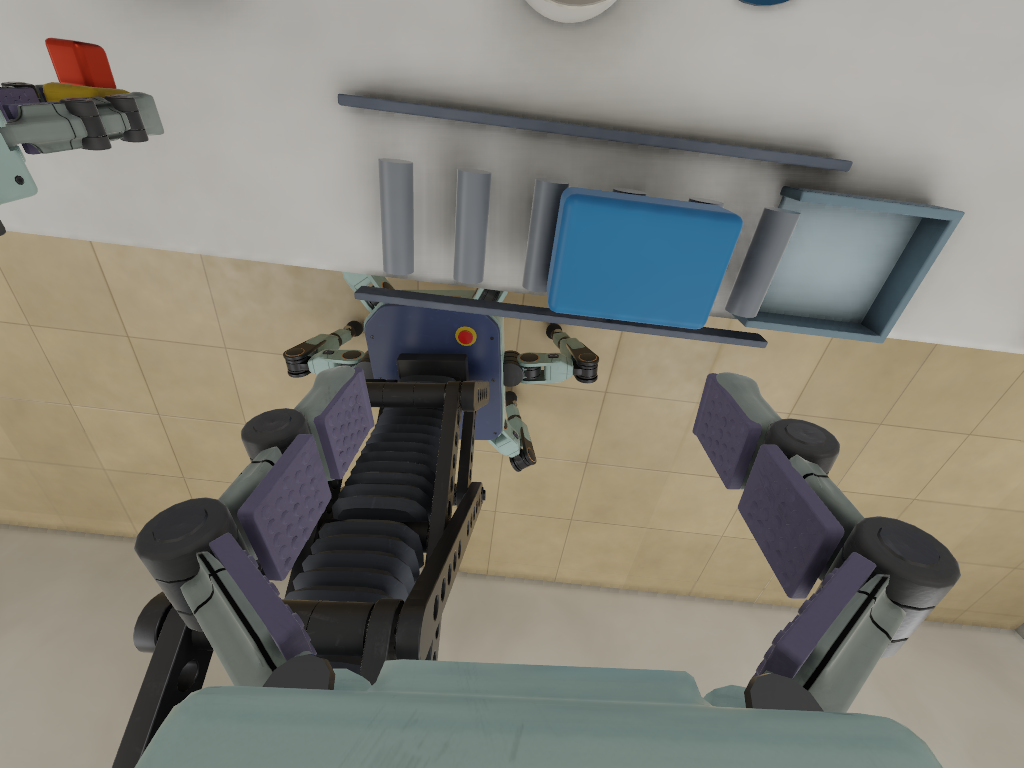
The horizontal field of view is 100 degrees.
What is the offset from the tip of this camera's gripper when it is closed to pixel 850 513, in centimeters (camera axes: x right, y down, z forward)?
(6.1, 2.1, -5.4)

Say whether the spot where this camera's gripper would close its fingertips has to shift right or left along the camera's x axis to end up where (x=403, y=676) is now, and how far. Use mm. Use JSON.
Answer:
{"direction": "left", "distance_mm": 19}

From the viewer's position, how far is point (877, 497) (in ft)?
5.11

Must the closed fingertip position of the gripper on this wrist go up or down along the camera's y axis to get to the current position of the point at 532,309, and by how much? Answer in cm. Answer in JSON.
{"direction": "up", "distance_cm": 8.1}

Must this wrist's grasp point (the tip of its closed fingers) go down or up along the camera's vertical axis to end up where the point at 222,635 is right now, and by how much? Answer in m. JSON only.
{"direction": "down", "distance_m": 0.036}

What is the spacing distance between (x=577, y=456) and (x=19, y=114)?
4.713 ft

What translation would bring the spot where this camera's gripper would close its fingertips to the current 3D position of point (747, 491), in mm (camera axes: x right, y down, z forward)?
(53, 23, -31)

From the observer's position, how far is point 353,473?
701 millimetres

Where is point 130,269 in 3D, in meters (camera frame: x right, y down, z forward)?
(-1.081, -0.325, 1.219)

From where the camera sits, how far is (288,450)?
10.1cm

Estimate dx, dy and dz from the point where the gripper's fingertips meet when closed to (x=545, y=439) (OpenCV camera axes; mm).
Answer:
(109, 186, 1340)

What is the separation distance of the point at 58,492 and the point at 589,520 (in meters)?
2.12

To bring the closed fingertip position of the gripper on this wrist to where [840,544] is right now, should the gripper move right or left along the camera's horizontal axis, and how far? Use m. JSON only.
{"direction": "right", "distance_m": 0.061}

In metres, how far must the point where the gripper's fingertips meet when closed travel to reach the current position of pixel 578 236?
0.21

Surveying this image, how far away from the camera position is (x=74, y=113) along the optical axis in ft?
0.78

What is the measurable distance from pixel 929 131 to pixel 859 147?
53 mm

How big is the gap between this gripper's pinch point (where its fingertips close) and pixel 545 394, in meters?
1.25

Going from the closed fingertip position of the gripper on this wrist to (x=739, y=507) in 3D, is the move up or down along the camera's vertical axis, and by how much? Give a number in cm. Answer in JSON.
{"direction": "down", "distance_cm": 2.8}

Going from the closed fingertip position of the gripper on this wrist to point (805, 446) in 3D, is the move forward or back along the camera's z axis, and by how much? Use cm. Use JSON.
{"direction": "back", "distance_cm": 4.0}

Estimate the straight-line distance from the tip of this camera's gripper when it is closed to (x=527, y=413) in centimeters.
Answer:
129.0
